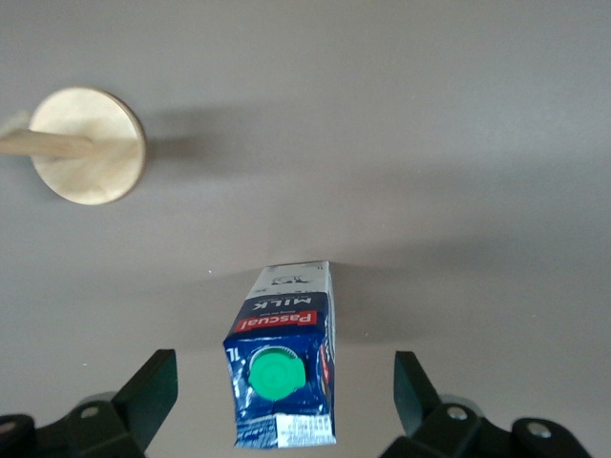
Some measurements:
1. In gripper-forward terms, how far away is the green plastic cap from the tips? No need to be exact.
67 mm or so.
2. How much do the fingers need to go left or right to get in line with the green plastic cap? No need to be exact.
Best guess: 10 mm left.
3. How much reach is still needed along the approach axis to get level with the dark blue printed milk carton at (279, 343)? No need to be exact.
The dark blue printed milk carton is 73 mm ahead.
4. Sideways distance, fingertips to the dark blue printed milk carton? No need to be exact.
9 mm left or so.
